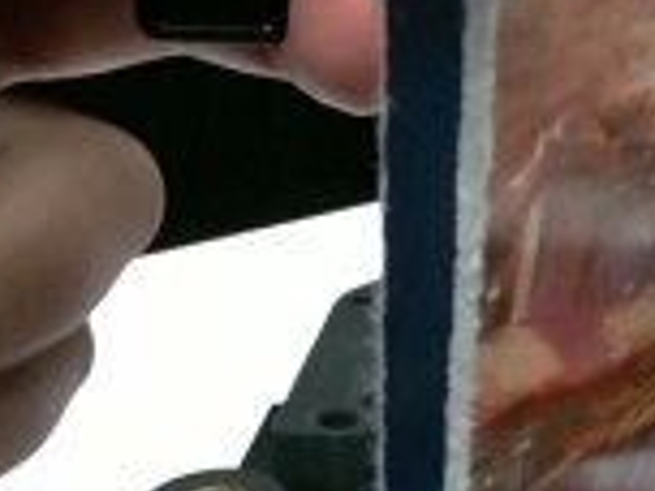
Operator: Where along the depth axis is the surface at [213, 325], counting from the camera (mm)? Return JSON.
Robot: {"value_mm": 449}
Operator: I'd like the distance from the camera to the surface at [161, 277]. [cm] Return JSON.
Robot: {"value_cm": 49.8}
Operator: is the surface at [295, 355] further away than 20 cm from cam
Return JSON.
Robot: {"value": true}
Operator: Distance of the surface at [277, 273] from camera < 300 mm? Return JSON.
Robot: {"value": false}
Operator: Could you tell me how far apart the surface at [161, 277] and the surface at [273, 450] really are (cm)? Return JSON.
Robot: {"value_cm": 42.8}
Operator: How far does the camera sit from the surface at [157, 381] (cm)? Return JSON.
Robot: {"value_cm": 40.7}
